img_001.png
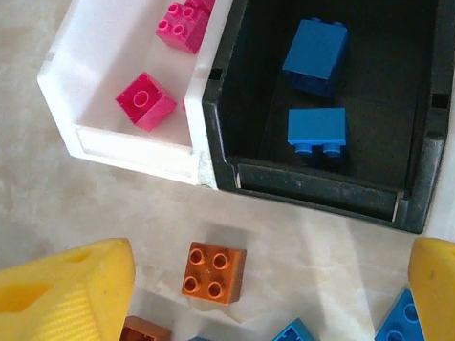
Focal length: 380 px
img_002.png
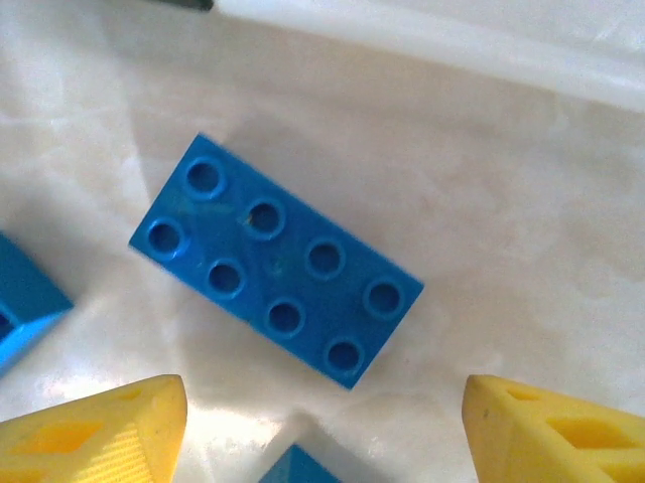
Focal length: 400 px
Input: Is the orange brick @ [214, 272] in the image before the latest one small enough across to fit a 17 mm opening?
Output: No.
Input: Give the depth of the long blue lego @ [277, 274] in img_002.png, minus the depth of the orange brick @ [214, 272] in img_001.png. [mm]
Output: -138 mm.
